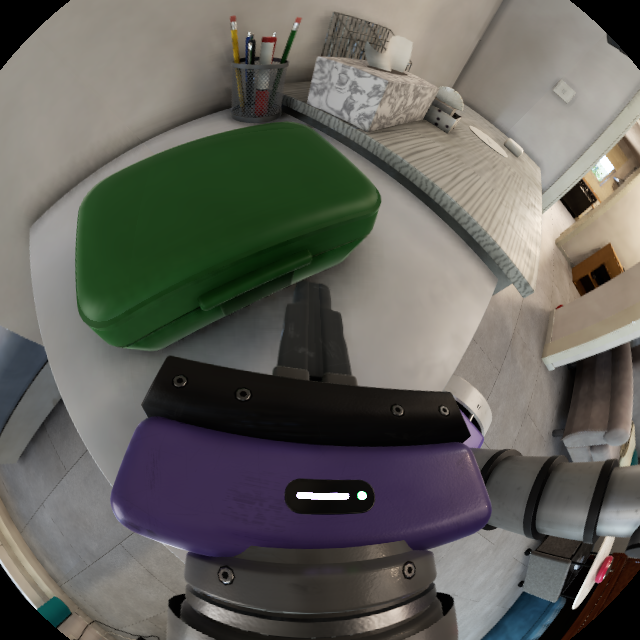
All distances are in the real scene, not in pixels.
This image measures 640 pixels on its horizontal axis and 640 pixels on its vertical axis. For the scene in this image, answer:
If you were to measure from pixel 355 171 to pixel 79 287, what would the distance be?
187 mm

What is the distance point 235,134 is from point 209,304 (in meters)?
0.14

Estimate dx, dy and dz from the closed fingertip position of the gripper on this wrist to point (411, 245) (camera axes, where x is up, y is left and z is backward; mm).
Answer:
(66, -102, -81)

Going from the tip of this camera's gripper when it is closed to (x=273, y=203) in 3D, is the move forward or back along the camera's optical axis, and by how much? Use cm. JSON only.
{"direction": "back", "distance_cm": 3.1}

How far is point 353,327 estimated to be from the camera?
0.19 meters

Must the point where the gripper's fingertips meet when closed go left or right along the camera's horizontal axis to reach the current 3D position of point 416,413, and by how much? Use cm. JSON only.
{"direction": "right", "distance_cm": 3.6}

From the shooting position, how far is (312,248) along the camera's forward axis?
0.14 metres

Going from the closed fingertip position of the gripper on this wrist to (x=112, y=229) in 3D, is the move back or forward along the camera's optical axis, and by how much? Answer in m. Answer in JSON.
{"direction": "back", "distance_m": 0.055}

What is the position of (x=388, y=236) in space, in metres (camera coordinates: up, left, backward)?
(0.085, -0.069, -0.231)

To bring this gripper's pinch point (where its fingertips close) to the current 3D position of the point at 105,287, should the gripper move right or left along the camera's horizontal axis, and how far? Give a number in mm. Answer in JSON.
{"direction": "left", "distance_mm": 99}

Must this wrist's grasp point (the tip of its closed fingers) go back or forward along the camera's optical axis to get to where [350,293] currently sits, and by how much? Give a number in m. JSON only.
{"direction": "forward", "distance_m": 0.045}

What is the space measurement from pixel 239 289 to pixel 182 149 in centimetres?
12.3

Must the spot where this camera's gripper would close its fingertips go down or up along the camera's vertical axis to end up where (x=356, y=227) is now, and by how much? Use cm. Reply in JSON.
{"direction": "up", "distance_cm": 4.8}

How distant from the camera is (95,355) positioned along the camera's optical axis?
0.14 meters

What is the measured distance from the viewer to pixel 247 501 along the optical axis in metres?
0.04

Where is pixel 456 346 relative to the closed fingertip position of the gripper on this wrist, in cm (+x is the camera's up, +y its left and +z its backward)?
(-3.6, -13.4, -5.0)

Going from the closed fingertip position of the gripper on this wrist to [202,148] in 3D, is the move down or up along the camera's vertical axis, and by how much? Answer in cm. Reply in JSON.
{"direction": "up", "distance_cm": 11.2}

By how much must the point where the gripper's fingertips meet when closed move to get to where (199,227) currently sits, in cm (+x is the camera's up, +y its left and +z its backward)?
(3.6, 5.5, 4.5)

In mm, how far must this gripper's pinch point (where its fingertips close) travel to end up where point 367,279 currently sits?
76

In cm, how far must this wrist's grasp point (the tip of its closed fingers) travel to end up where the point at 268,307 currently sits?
4.2
